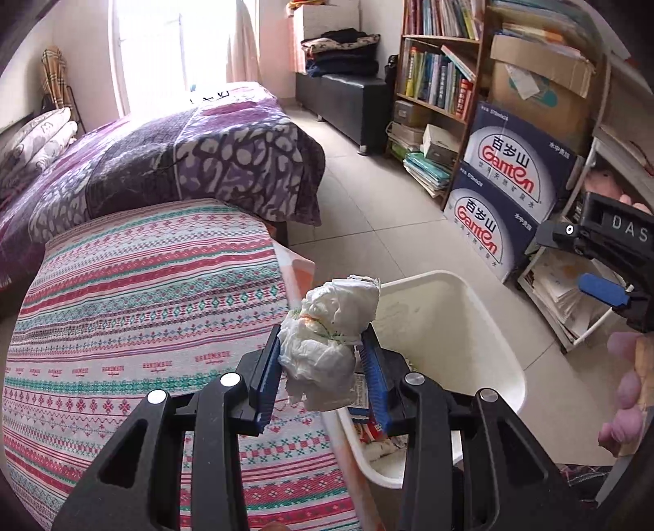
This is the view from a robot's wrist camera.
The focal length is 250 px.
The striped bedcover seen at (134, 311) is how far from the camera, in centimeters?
26.3 cm

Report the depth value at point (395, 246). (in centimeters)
74.6 cm

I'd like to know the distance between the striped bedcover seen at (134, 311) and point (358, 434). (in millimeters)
393 mm

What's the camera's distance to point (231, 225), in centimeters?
39.8 cm

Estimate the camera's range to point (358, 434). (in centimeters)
35.8 cm

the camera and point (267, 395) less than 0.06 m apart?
no

